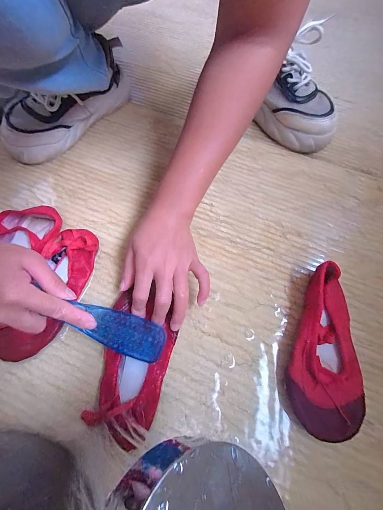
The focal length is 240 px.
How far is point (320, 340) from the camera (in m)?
0.25
